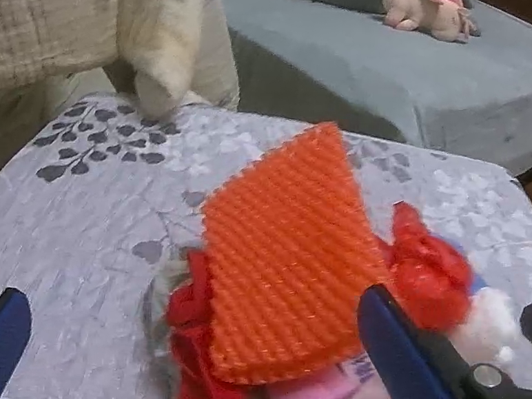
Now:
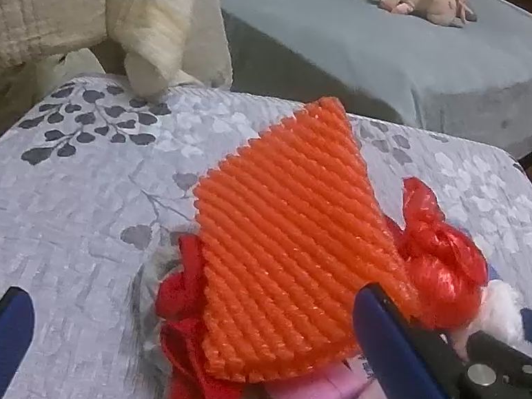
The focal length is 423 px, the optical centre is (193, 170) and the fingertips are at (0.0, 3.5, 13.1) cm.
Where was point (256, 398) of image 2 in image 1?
out of view
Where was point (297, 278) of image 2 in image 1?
[295, 290]
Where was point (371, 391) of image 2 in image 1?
[362, 393]
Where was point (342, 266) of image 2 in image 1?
[335, 279]
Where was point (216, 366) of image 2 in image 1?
[222, 370]
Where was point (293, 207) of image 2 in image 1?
[291, 224]
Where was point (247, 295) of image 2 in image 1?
[249, 305]
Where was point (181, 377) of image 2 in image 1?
[190, 380]
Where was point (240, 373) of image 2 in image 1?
[244, 376]
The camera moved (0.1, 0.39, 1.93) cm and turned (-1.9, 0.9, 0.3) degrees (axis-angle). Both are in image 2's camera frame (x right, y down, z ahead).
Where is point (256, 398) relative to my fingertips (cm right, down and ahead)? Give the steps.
In image 1: out of view, so can't triangulate
Depth by eye ≈ 17.7 cm
Right of the camera ≈ 2.9 cm
Down from the camera ≈ 10.7 cm
From the fingertips = (right, down, depth) − fingertips = (2.9, 10.7, 17.7) − (0.0, 3.5, 13.1) = (2.9, 7.2, 4.6) cm
Would closing now pinch that exact spot? no
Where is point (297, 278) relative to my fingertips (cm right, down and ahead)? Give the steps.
In image 1: (295, 290)
Lens distortion: small
Corrected for the turn = (295, 290) rotated by (1.9, -0.9, -0.3) degrees = (288, 274)
Shift in x = 288 − 297 = -9 px, too small to triangulate
Depth by eye ≈ 17.2 cm
Right of the camera ≈ 4.4 cm
Down from the camera ≈ 4.6 cm
From the fingertips = (right, down, depth) − fingertips = (4.4, 4.6, 17.2) − (0.0, 3.5, 13.1) = (4.4, 1.1, 4.1) cm
Would closing now pinch that exact spot? no
